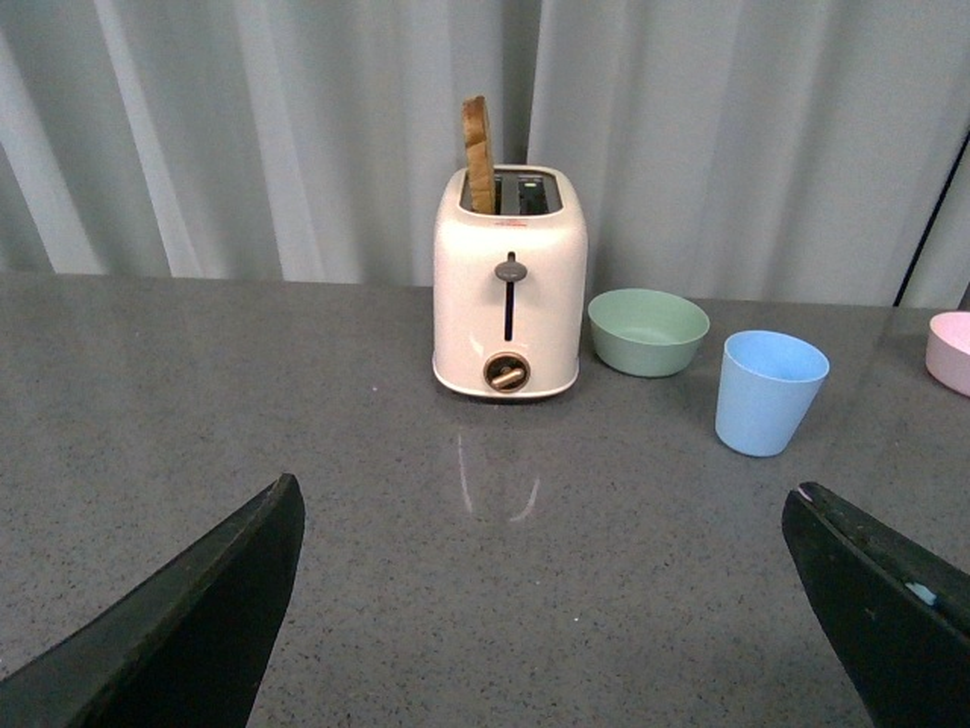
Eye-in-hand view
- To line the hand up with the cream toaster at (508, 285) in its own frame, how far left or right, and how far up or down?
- right 1.0 centimeters, then down 10.9 centimeters
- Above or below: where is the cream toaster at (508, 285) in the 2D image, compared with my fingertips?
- above
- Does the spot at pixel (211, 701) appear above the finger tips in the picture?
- no
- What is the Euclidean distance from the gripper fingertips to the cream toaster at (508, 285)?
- ~38.2 centimeters
